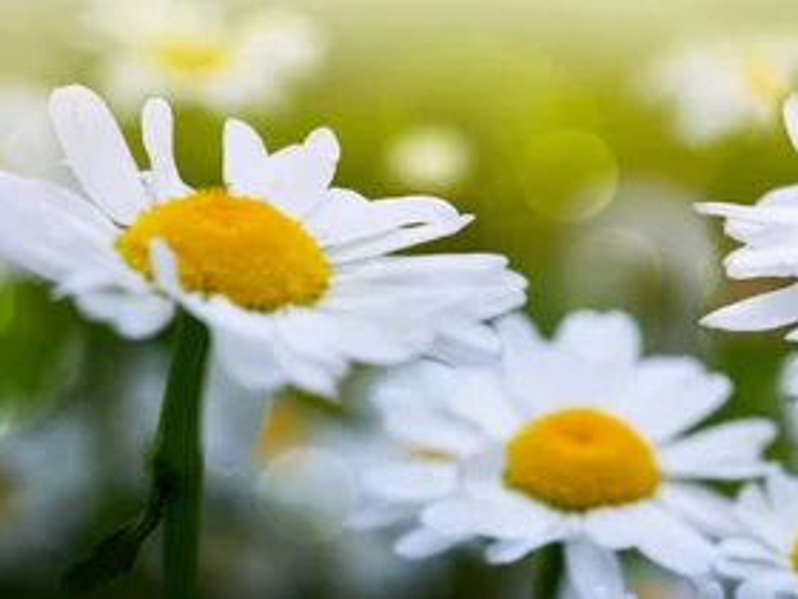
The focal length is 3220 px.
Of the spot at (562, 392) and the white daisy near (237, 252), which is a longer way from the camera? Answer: the spot at (562, 392)
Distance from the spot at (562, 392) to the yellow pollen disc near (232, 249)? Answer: 8.2 centimeters
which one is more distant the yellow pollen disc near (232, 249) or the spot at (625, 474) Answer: the spot at (625, 474)
